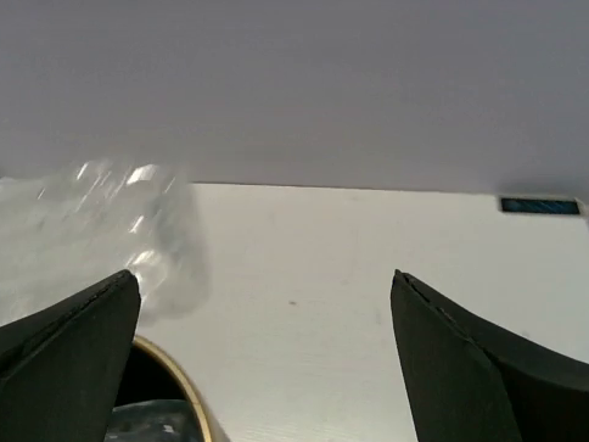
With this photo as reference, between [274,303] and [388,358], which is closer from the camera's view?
[388,358]

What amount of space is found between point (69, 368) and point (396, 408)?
1.576ft

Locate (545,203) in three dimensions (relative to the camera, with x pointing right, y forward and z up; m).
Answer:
(0.362, 0.691, 0.024)

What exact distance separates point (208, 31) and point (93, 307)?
21.93 inches

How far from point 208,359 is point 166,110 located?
365mm

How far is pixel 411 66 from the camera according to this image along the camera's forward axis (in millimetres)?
589

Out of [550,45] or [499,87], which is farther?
[499,87]

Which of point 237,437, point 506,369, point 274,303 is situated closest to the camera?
point 506,369

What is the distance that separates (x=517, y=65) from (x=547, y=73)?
0.118 feet

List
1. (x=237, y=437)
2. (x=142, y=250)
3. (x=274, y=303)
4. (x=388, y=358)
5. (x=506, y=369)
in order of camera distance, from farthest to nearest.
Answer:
1. (x=142, y=250)
2. (x=274, y=303)
3. (x=388, y=358)
4. (x=237, y=437)
5. (x=506, y=369)

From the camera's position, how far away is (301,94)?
0.644 m

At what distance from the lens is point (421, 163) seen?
696mm

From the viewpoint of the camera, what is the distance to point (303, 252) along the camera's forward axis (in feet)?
2.226

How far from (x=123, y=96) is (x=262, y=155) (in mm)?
221

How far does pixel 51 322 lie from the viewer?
0.319ft

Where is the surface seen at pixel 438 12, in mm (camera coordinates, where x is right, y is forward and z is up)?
(161, 539, 233)

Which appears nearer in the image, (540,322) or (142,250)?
(540,322)

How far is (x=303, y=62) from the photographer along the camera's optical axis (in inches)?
24.05

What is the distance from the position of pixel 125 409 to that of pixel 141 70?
52.1 cm

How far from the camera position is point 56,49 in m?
0.657

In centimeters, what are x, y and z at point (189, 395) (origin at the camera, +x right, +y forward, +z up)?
(-5.9, 26.1, -9.7)

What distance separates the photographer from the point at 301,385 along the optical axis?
1.795 ft

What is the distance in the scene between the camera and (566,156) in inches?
25.40
